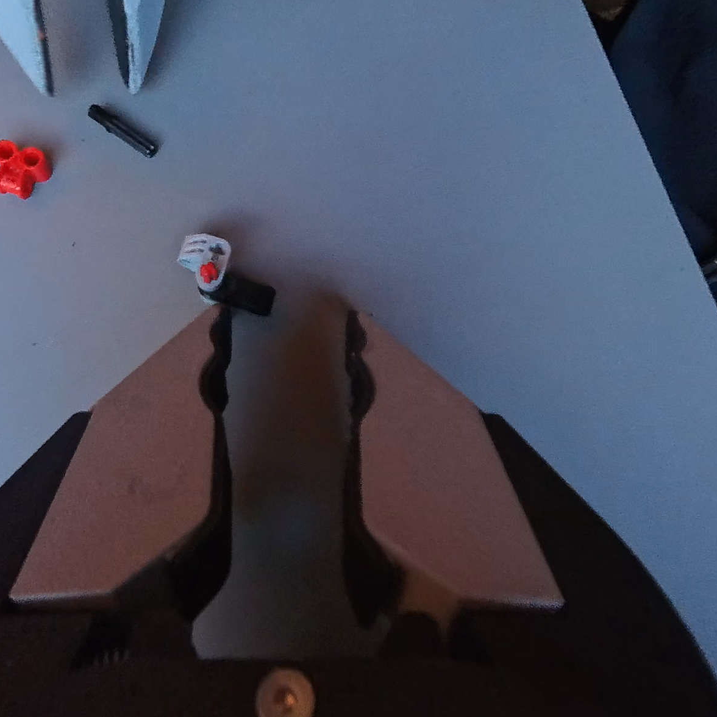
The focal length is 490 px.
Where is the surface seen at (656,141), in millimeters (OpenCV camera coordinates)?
(122, -91, 227)

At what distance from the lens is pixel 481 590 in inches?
2.63

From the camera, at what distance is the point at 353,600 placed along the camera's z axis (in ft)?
0.46

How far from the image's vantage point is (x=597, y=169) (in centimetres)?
19.5

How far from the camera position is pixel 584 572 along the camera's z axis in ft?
0.23

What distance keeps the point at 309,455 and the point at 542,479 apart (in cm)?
7.9

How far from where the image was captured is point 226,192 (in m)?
0.16

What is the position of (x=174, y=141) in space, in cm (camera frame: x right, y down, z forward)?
(-6.3, -7.3, 15.8)

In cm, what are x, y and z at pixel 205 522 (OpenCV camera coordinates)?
(-2.3, 2.4, 7.0)

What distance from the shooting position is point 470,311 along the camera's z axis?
172 millimetres

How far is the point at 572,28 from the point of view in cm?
20.6

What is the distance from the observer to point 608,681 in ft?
0.20

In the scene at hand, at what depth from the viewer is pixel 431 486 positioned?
0.08 metres

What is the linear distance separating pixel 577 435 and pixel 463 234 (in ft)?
0.25
